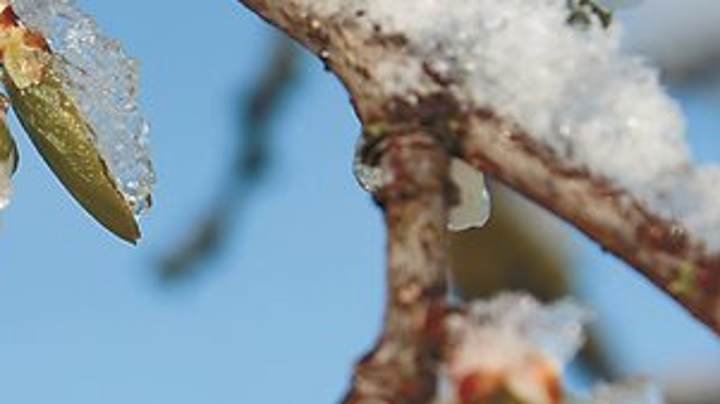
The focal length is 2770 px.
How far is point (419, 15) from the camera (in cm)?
13.9
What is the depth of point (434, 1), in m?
0.14
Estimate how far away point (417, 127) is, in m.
0.14
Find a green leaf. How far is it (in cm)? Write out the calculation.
Position in the image: (72, 151)
Edges: (8, 77), (132, 242)
Apparent size = sqrt((132 - 8)^2 + (242 - 77)^2) = 206 px
Physical size: about 1.2 cm
Depth = focal length * physical size / apparent size = 2770 * 1.2 / 206 = 16.1 cm
